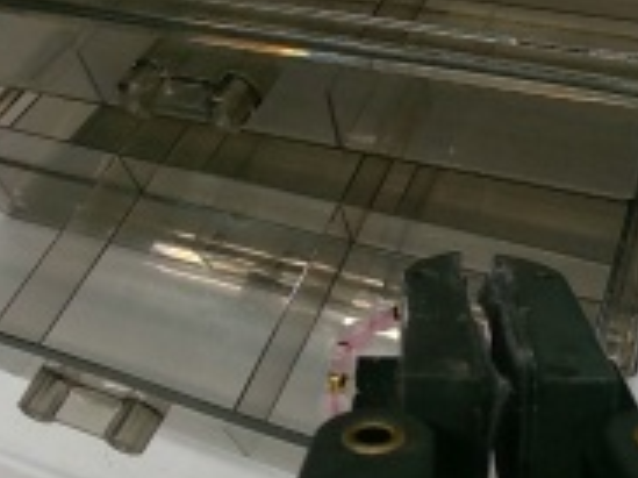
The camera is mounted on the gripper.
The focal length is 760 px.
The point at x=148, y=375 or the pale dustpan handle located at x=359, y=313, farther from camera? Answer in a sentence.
I'd need a view that shows the pale dustpan handle, and this one doesn't.

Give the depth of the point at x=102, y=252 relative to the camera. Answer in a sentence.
The point at x=102, y=252 has a depth from the camera of 27.8 cm.

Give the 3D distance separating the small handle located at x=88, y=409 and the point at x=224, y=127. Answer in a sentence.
The actual distance between the small handle located at x=88, y=409 and the point at x=224, y=127 is close to 7.3 cm.

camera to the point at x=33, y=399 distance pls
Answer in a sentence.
In camera coordinates, the point at x=33, y=399 has a depth of 18.5 cm.

